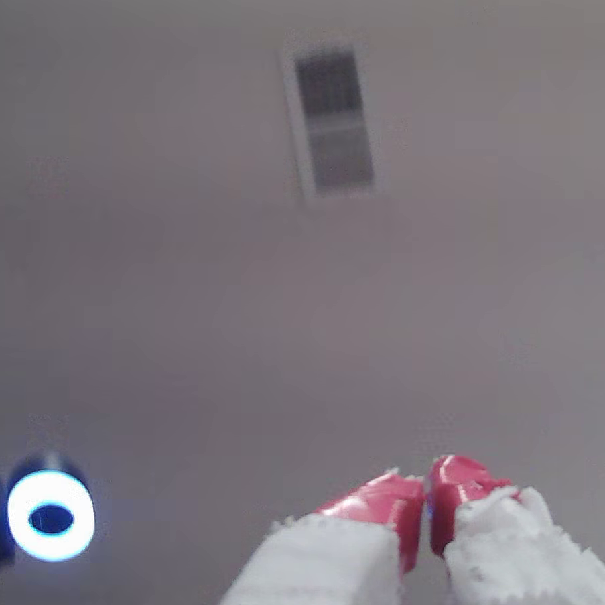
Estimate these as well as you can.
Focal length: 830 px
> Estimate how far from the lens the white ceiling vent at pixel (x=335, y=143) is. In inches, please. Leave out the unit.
42.5
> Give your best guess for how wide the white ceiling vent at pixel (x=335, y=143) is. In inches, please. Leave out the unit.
3.9
